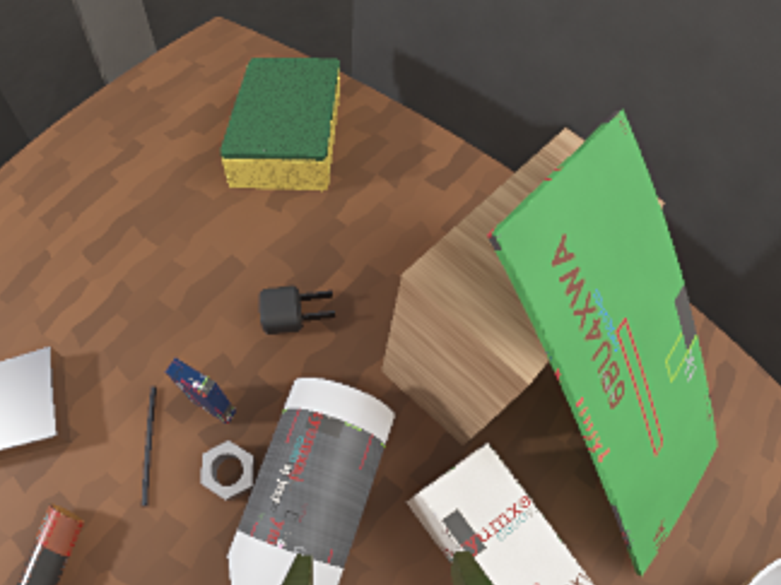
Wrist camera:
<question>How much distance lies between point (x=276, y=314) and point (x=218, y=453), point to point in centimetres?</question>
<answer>7.9 centimeters.</answer>
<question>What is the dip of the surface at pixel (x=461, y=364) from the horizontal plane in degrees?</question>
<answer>90 deg.</answer>
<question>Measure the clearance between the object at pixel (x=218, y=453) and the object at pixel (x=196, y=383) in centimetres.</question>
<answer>1.2 centimeters.</answer>
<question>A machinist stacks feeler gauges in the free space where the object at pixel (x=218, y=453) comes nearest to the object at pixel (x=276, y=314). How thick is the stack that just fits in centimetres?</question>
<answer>6.3 centimeters.</answer>
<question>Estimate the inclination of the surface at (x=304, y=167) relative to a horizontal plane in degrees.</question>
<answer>88 deg.</answer>
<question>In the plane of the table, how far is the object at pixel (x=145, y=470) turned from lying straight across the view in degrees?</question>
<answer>87 deg.</answer>
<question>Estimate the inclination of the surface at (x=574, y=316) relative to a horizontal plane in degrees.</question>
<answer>39 deg.</answer>
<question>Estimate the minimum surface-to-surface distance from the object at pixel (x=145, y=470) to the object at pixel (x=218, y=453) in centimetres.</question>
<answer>3.2 centimeters.</answer>
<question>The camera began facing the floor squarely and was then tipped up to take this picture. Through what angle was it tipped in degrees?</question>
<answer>29 deg.</answer>
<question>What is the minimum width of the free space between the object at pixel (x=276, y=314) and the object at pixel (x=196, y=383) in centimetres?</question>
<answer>4.4 centimeters.</answer>
